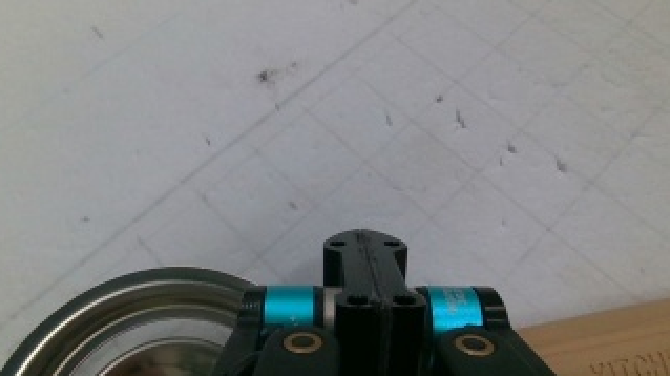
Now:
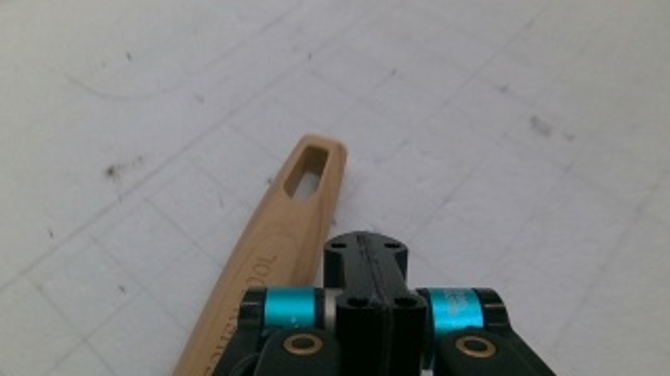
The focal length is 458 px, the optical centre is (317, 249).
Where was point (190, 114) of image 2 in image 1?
[343, 17]
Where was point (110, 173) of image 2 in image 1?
[263, 78]
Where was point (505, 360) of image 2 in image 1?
on the gripper
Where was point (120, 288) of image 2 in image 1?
[291, 204]
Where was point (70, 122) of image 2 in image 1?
[211, 18]
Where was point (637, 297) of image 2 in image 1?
out of view
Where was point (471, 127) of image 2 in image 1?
[659, 52]
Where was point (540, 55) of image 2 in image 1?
out of view
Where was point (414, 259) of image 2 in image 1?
[603, 196]
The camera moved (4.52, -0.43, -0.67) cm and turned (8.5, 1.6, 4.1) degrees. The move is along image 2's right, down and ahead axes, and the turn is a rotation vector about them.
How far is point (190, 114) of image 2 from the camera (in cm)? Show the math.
In image 1: (343, 17)
Lens distortion: small
Corrected for the turn = (343, 17) rotated by (-8.5, -1.6, -4.1) degrees = (316, 96)
Disparity in x = 316 - 190 = 126 px
Pixels from centre = 316 - 317 = -1 px
Depth = (focal length * move right - pixels from centre * move ahead) / disparity = (458 * 4.52 - (-1) * (-0.67)) / 126 = (2070.16 - 0.67) / 126 = 2069.49 / 126 = 16.4 cm
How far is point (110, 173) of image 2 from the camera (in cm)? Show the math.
In image 1: (263, 78)
Lens distortion: small
Corrected for the turn = (263, 78) rotated by (-8.5, -1.6, -4.1) degrees = (243, 156)
Disparity in x = 243 - 110 = 133 px
Pixels from centre = 243 - 317 = -74 px
Depth = (focal length * move right - pixels from centre * move ahead) / disparity = (458 * 4.52 - (-74) * (-0.67)) / 133 = (2070.16 - 49.58) / 133 = 2020.58 / 133 = 15.2 cm
